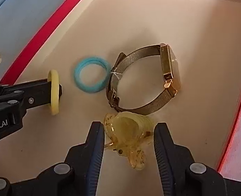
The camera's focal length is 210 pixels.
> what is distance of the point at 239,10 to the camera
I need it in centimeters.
16.9 cm
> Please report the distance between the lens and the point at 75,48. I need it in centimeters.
22.7 cm
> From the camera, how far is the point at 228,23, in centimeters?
16.9 cm
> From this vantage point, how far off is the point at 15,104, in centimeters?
12.7 cm
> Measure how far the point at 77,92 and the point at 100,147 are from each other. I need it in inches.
4.0 in
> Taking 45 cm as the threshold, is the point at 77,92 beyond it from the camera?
No
